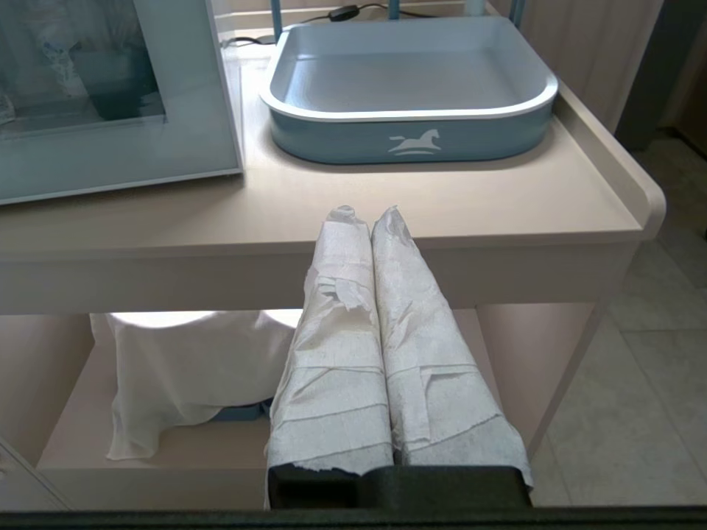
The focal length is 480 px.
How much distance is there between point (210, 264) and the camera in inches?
17.92

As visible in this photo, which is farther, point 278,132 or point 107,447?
point 107,447

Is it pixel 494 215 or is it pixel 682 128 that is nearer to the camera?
pixel 494 215

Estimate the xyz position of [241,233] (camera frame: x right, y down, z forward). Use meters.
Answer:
(-0.107, -0.030, 0.448)

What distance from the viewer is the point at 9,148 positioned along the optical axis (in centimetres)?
43.9

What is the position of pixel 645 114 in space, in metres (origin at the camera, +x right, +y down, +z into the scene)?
(1.285, -0.665, 2.172)

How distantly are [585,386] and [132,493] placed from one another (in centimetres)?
113.9

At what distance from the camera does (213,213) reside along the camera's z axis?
1.550ft

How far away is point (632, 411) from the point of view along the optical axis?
1.29 metres

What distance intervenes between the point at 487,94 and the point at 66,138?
1.699 ft

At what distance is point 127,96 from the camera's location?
433 millimetres

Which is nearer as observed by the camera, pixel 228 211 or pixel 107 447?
pixel 228 211

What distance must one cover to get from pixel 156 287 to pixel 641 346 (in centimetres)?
141.8

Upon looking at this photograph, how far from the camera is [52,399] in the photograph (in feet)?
2.69

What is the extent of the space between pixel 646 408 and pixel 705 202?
1.02 meters

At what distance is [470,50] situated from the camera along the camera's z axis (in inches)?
30.21

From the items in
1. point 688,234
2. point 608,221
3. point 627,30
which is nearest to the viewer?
point 608,221

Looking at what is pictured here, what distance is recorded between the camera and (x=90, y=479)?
80.7 cm

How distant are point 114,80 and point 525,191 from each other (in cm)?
40.5

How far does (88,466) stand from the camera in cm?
78.4

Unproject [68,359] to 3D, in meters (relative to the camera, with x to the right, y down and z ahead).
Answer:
(-0.539, 0.178, 0.868)

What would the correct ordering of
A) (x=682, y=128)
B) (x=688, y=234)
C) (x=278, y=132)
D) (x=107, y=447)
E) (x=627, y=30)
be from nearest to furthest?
(x=278, y=132) → (x=107, y=447) → (x=627, y=30) → (x=688, y=234) → (x=682, y=128)

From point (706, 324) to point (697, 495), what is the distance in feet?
1.86
